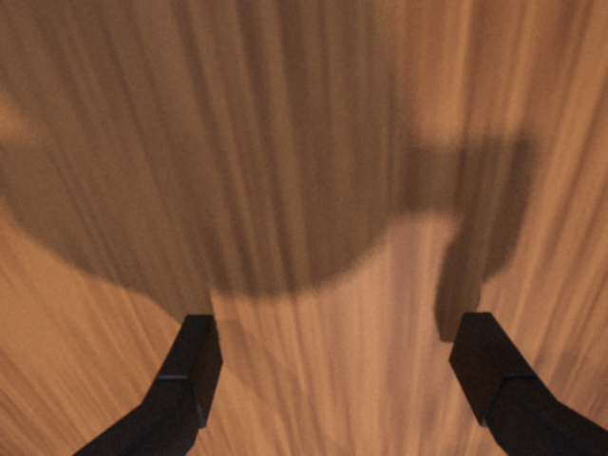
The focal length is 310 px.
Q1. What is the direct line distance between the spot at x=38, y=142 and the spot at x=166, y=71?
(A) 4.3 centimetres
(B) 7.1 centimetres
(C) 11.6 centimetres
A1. (A) 4.3 centimetres

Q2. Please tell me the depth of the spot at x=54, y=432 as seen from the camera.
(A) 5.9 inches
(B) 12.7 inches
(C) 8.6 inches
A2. (A) 5.9 inches

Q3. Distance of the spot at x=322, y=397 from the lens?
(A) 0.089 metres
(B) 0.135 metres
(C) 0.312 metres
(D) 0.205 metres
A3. (B) 0.135 metres

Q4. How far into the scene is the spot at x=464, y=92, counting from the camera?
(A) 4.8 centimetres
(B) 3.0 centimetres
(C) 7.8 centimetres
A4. (C) 7.8 centimetres

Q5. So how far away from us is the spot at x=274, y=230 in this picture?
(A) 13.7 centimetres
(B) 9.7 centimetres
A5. (B) 9.7 centimetres

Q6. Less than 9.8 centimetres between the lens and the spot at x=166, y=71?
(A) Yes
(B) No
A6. (A) Yes

